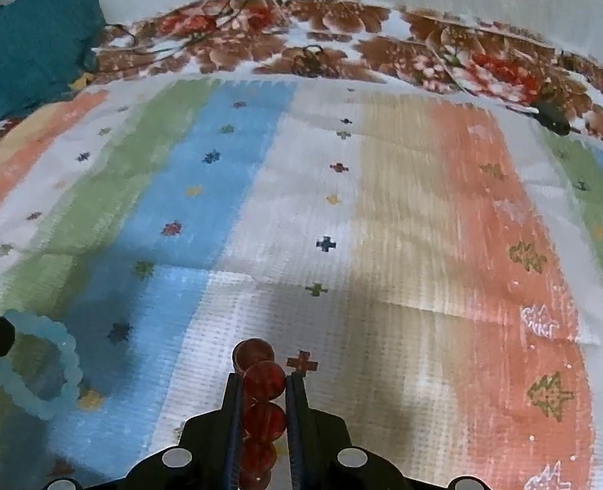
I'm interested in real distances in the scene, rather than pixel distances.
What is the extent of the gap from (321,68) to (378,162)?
300mm

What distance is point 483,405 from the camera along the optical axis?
21.6 centimetres

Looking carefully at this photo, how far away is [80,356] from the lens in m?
0.240

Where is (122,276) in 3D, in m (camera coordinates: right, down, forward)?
(-0.150, 0.023, 0.293)

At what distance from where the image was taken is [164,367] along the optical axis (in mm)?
235

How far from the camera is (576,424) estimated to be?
199 millimetres

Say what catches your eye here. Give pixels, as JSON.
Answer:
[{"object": "ring", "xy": [51, 366]}, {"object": "red bead bracelet", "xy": [263, 415]}]

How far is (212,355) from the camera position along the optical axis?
0.242 metres

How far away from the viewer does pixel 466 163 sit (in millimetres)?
411

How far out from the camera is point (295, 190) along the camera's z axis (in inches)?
14.37

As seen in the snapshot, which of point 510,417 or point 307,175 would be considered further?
point 307,175

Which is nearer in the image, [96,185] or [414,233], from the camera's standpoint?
[414,233]

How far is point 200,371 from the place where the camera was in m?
0.234

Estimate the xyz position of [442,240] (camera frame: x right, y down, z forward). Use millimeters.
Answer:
(124, -6, 317)

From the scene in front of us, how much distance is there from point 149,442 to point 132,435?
0.014 m

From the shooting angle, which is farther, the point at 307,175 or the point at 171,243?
the point at 307,175

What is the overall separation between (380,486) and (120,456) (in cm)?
20.1

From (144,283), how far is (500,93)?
0.633m
